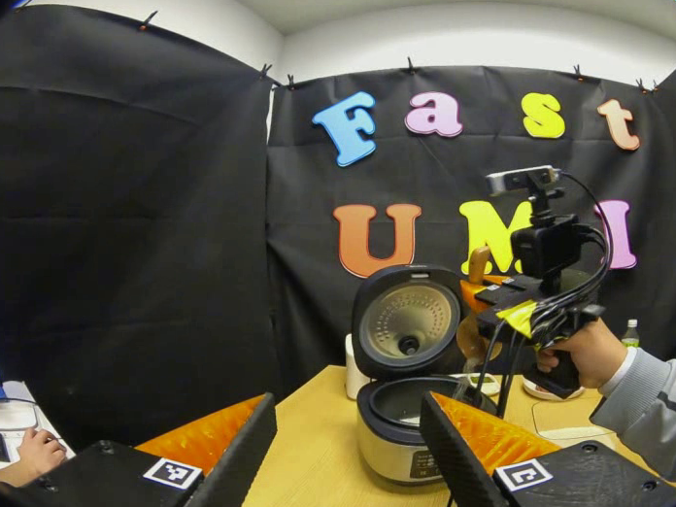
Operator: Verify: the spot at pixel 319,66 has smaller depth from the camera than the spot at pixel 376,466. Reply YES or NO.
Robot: NO.
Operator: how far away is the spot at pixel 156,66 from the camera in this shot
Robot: 70.6 cm.
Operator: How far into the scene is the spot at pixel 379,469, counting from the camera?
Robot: 35.6 cm.
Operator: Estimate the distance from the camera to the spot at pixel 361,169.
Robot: 116.9 cm.
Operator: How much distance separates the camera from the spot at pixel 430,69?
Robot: 107.6 cm.
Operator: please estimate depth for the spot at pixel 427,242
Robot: 109.7 cm.
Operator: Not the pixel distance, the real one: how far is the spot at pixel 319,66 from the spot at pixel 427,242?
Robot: 161.8 cm.
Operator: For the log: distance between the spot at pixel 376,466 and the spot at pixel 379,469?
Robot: 0.8 cm.
